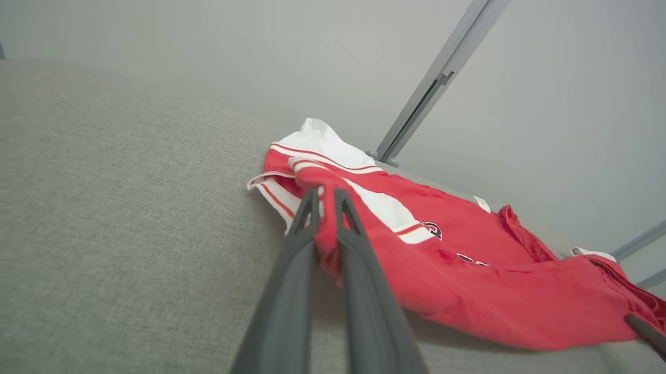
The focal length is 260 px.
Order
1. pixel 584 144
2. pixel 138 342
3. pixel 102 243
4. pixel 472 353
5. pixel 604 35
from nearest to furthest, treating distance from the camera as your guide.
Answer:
pixel 138 342
pixel 102 243
pixel 472 353
pixel 604 35
pixel 584 144

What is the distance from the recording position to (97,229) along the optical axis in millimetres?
158

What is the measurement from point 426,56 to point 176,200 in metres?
0.581

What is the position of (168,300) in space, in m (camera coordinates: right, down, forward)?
(-0.095, 0.071, 0.146)

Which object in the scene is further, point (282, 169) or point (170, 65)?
point (170, 65)

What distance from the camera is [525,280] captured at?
270mm

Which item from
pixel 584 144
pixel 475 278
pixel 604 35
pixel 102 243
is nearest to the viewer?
pixel 102 243

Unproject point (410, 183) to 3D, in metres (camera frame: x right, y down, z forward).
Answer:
(0.112, 0.006, 0.364)

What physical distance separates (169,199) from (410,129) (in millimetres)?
612

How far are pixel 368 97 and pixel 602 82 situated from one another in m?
0.575

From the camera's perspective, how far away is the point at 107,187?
0.184 meters

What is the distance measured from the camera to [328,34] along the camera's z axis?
0.545m

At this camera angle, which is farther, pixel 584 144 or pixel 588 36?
pixel 584 144

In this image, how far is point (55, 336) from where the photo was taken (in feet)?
0.376

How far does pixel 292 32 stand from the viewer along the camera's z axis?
1.788 ft

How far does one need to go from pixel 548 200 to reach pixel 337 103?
0.764 m

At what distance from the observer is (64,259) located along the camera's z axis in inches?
5.49

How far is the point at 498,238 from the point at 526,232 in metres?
0.073

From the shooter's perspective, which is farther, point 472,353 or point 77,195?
point 472,353

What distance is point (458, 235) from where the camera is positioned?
316 mm

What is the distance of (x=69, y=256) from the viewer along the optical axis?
142 mm

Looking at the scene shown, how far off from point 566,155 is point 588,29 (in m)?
0.345

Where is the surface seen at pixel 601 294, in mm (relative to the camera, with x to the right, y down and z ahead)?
(297, 128, 265)
